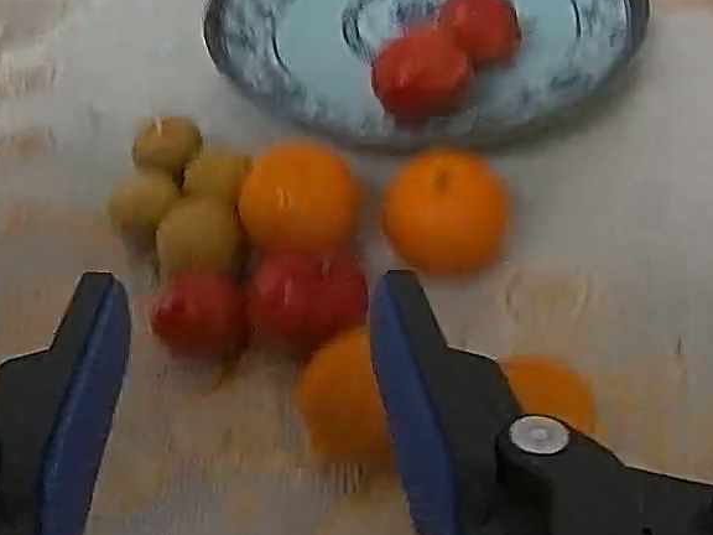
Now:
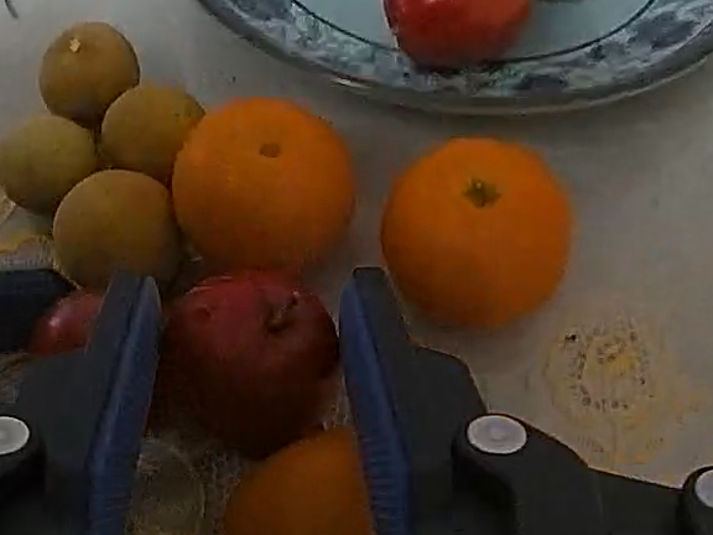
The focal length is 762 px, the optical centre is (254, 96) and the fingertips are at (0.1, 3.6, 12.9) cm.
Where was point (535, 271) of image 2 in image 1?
[481, 230]
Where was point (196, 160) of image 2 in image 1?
[253, 185]
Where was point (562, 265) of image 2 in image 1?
[502, 233]
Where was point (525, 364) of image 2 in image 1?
[484, 306]
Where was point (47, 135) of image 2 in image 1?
[146, 184]
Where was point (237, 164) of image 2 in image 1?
[281, 183]
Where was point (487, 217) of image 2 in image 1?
[446, 197]
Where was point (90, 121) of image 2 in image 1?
[176, 173]
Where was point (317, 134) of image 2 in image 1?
[332, 163]
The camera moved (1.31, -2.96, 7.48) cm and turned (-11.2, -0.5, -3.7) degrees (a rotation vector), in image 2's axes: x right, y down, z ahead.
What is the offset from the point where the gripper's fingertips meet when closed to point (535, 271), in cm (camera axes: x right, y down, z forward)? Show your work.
Match in image 1: (481, 230)
Lens distortion: large, but it mostly cancels out here
Without the rotation = (481, 230) rotated by (11.2, 0.5, 3.7) degrees = (480, 94)
Parallax in y = 94 − 271 = -177 px
Pixels from centre = 94 − 96 = -2 px
Depth = (focal length × move down − pixels from centre × move ahead) / parallax = (762 × (-2.96) − (-2) × 7.48) / (-177) = (-2255.52 − (-14.96)) / (-177) = -2240.56 / (-177) = 12.7 cm
Right of the camera ≈ 5.0 cm
Down from the camera ≈ 3.1 cm
Offset = (right, down, depth) − fingertips = (5.0, 3.1, 12.7) − (0.1, 3.6, 12.9) = (4.9, -0.5, -0.2) cm
Between the fingers? maybe
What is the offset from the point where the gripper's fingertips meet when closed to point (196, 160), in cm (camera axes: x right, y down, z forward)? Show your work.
Match in image 1: (253, 185)
Lens distortion: small
Without the rotation = (253, 185) rotated by (11.2, 0.5, 3.7) degrees = (259, 36)
Parallax in y = 36 − 160 = -124 px
Pixels from centre = 36 − 96 = -60 px
Depth = (focal length × move down − pixels from centre × move ahead) / parallax = (762 × (-2.96) − (-60) × 7.48) / (-124) = (-2255.52 − (-448.8)) / (-124) = -1806.72 / (-124) = 14.6 cm
Right of the camera = (x − centre x) × depth / focal length = (196 − 254) × 14.6 / 762 = -1.1 cm
Down from the camera = (y − centre y) × depth / focal length = (160 − 96) × 14.6 / 762 = 1.2 cm
Offset = (right, down, depth) − fingertips = (-1.1, 1.2, 14.6) − (0.1, 3.6, 12.9) = (-1.2, -2.4, 1.7) cm
Between the fingers? no
